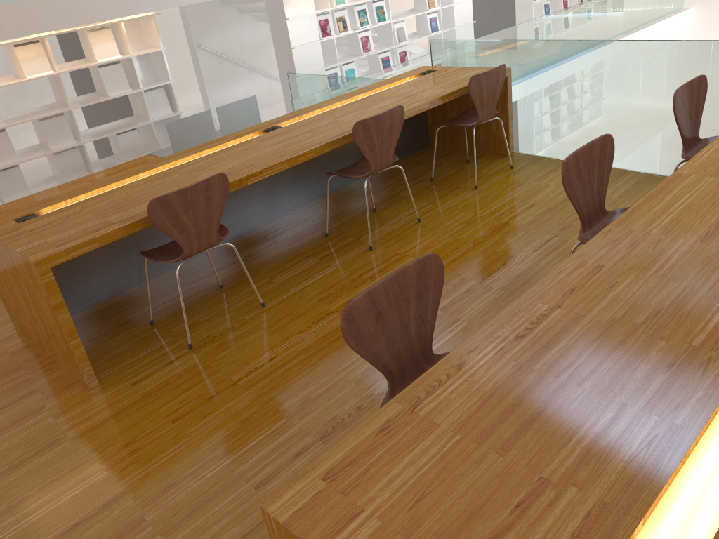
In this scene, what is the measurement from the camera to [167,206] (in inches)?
98.8

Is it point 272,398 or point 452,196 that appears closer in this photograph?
point 272,398

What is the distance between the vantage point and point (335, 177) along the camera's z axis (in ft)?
14.0

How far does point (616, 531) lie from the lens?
96 centimetres

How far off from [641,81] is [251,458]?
9.88 feet

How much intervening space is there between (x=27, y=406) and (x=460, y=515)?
2152 mm

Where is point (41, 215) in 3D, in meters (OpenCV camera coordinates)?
(-1.42, -0.24, 2.77)

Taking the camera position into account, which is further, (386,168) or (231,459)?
(386,168)

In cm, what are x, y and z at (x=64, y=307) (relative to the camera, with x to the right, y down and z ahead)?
(-115, 15, 242)

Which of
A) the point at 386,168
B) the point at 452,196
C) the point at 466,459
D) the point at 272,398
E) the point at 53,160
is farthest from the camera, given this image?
the point at 53,160

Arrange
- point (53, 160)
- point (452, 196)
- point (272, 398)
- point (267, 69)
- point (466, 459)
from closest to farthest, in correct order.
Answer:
point (466, 459)
point (272, 398)
point (452, 196)
point (53, 160)
point (267, 69)

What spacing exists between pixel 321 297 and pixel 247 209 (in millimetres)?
1077

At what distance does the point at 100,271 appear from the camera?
324 centimetres

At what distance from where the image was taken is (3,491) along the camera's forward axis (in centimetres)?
211

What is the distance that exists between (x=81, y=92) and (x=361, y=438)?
796cm

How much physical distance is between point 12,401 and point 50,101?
8341 mm

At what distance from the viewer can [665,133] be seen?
11.8 feet

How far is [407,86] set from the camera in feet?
13.4

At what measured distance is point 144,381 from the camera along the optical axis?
101 inches

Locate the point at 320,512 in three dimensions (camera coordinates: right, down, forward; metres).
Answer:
(-0.07, 0.42, 1.07)

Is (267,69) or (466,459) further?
(267,69)

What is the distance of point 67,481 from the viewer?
211 cm

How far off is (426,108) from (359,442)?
2783 mm
